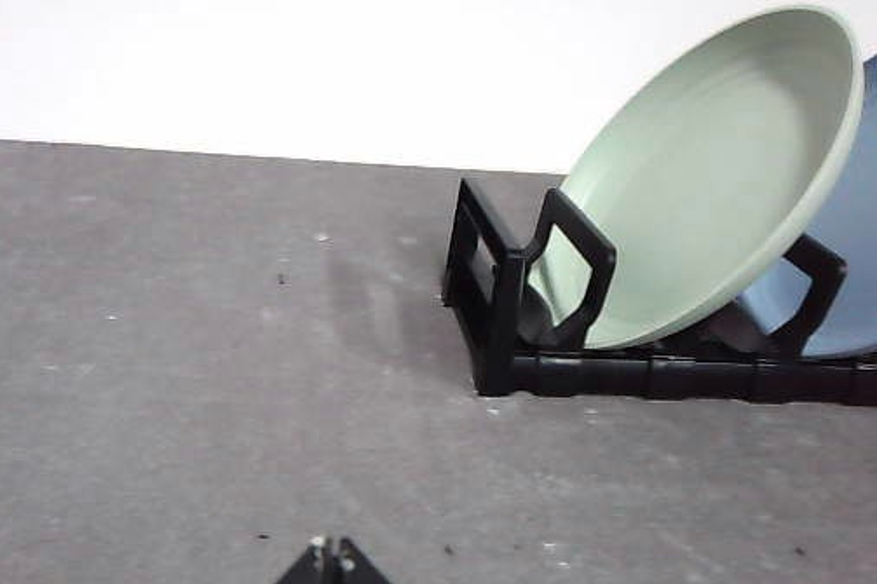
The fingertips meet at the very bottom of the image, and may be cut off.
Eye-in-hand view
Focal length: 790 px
Query: How should I move, left or right, to get my gripper in line with the rack seen at (529, 318)?
Result: Right.
Query: Distance from the jaw tips to the rack seen at (529, 318) along the approach axis?
Result: Roughly 30.2 cm.
